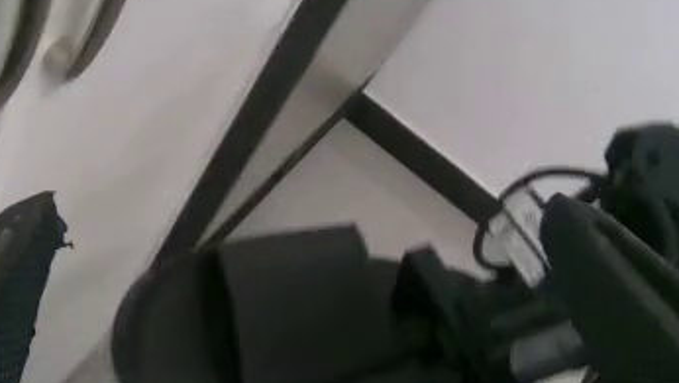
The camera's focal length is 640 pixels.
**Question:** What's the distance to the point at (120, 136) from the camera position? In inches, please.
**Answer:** Its depth is about 14.3 inches.

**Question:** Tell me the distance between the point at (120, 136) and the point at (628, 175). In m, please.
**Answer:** roughly 0.271 metres

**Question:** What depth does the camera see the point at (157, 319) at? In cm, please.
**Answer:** About 30.7 centimetres from the camera.

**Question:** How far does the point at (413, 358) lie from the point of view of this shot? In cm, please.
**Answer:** 33.2 centimetres or so.

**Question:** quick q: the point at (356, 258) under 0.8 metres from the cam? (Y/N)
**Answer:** Y

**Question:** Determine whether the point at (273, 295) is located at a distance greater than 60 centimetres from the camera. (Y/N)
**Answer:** N

